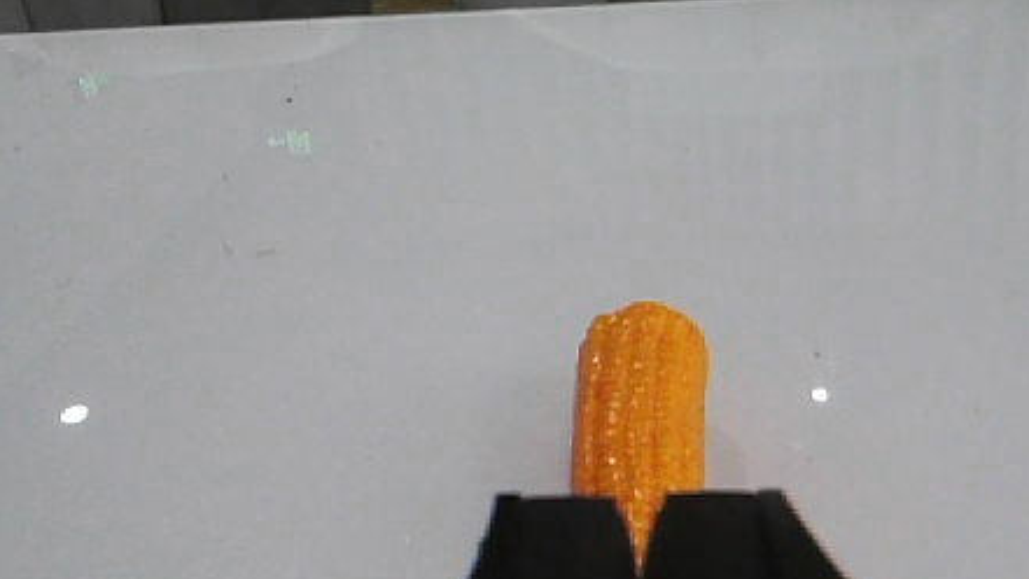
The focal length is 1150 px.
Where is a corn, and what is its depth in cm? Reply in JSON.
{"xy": [642, 393], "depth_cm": 36.8}
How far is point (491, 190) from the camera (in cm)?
62.5
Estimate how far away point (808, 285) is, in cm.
50.1
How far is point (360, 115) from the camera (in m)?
0.742
